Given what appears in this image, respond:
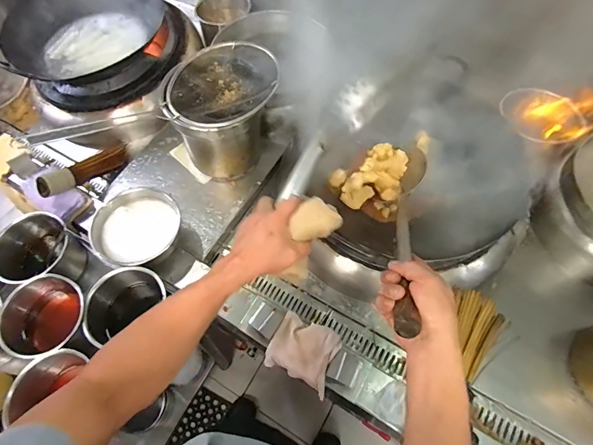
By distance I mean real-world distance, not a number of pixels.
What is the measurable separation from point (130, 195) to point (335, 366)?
0.55 m

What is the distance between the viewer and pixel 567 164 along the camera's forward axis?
0.82 meters

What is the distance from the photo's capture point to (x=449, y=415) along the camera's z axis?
37.2 centimetres

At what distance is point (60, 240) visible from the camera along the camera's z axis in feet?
2.34

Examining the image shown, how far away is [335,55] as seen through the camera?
959 mm

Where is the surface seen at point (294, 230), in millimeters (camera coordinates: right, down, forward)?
(-4, 10, 482)

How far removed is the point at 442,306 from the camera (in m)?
0.41

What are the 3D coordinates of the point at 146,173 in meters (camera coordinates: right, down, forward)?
(-0.388, -0.126, 0.907)

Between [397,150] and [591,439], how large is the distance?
2.156 feet

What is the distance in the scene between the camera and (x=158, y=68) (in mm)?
985

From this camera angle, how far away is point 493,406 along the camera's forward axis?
0.72m

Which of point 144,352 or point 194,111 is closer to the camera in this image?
point 144,352

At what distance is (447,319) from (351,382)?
327 millimetres

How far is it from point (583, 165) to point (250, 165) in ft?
2.34

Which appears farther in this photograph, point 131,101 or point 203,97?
point 131,101

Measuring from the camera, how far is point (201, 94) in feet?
2.60

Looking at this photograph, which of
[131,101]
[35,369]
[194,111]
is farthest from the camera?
[131,101]

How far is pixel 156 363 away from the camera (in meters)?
0.40

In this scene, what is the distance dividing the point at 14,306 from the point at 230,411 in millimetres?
872

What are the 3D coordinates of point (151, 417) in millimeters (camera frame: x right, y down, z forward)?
(-413, 553, 998)

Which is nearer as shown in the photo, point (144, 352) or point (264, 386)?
point (144, 352)

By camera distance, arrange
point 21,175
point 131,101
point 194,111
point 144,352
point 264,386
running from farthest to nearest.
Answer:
1. point 264,386
2. point 131,101
3. point 21,175
4. point 194,111
5. point 144,352

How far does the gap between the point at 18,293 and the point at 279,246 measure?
545mm
